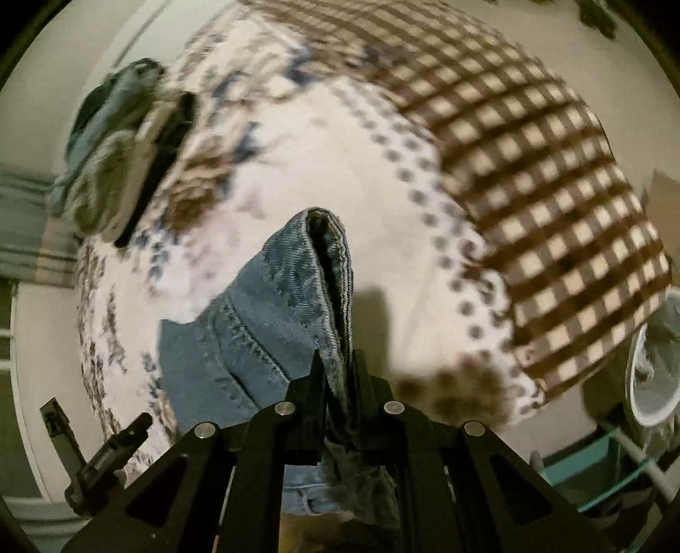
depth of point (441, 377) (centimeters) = 20.9
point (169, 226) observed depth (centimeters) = 38.5
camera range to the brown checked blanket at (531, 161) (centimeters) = 17.2
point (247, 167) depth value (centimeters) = 30.5
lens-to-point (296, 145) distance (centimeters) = 27.6
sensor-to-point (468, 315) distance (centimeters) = 20.1
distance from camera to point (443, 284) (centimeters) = 21.1
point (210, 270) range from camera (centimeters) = 32.3
